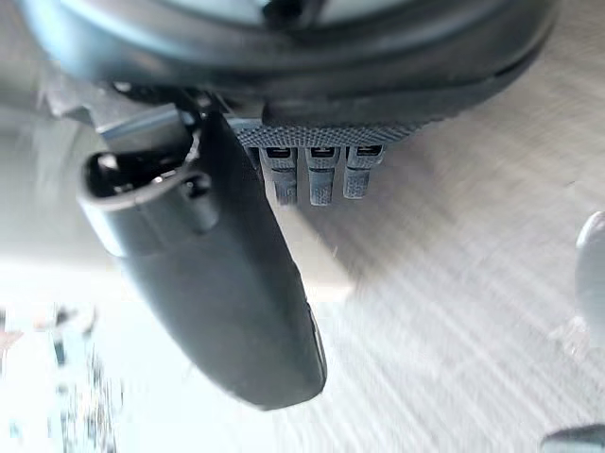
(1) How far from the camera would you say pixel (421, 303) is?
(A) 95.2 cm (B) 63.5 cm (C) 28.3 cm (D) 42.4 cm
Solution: (B)
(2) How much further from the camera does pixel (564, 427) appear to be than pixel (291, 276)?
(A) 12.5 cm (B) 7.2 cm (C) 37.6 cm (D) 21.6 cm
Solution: (C)
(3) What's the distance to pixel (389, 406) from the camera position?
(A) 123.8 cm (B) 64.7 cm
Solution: (B)
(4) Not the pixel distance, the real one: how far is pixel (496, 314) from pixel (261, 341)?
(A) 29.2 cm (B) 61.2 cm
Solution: (B)
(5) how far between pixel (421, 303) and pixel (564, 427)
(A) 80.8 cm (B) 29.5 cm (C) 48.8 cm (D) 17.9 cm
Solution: (B)
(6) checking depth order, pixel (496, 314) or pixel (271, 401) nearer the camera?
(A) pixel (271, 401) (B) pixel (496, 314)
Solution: (A)
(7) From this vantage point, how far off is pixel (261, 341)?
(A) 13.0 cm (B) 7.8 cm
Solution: (B)
